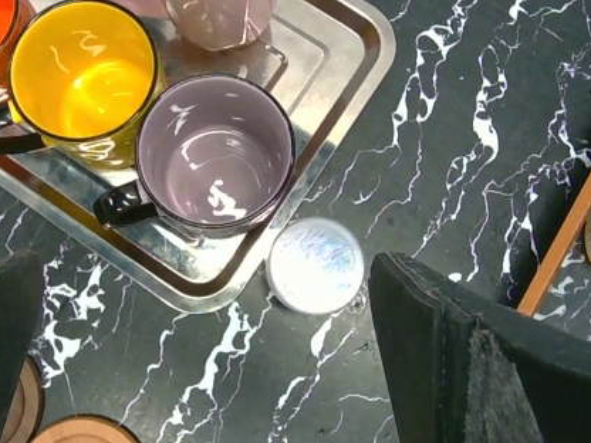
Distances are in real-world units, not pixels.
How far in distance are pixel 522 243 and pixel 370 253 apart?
4.20 inches

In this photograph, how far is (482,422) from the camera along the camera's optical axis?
0.092 meters

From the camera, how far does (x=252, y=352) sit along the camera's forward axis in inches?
14.98

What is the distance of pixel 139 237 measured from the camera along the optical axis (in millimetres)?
381

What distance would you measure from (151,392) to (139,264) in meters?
0.086

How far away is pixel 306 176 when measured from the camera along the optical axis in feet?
1.272

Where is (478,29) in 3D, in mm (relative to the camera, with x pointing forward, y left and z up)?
(426, -135, 144)

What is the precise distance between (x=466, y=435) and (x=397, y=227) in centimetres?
30.8

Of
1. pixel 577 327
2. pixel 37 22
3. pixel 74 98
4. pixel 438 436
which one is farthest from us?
pixel 577 327

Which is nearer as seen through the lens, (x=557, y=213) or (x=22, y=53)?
(x=22, y=53)

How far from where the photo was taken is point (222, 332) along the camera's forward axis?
380mm

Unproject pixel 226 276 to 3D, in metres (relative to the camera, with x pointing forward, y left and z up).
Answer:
(0.380, 0.047, -0.037)

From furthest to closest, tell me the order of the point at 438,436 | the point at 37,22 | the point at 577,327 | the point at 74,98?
the point at 577,327 → the point at 74,98 → the point at 37,22 → the point at 438,436

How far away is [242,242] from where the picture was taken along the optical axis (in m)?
0.387

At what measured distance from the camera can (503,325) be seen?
9.6cm

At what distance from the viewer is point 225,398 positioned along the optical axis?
37.5cm

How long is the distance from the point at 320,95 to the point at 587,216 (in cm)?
20.0

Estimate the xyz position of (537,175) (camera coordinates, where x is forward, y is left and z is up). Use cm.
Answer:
(41.5, -17.1, 3.3)

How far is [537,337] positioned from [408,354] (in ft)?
0.122

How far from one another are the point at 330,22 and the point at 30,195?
0.824ft

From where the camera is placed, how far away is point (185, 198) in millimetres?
378

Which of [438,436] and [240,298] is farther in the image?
[240,298]

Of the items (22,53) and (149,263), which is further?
(149,263)
